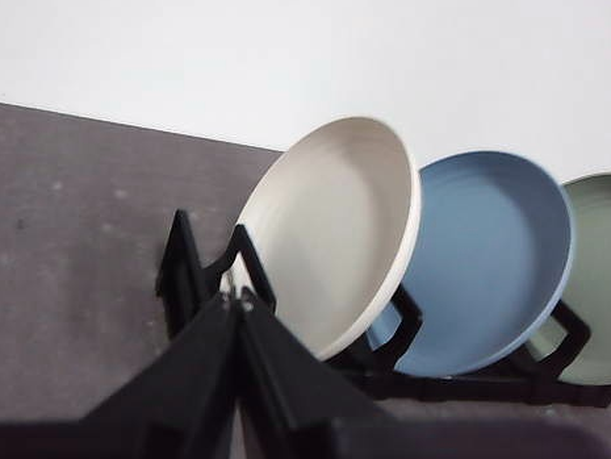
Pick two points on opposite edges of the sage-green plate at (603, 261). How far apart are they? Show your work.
True size ~ 19.3 cm
Edge pixels: (603, 174), (603, 383)
Size in pixels = 383 - 174 = 209 px
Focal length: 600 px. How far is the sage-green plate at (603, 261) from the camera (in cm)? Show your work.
Depth = focal length * true size / size in pixels = 600 * 19.3 / 209 = 55.4 cm
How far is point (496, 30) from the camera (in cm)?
85.5
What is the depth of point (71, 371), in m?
0.402
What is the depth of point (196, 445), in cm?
8.2
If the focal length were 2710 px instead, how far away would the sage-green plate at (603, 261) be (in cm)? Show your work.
Depth = focal length * true size / size in pixels = 2710 * 19.3 / 209 = 250.3 cm
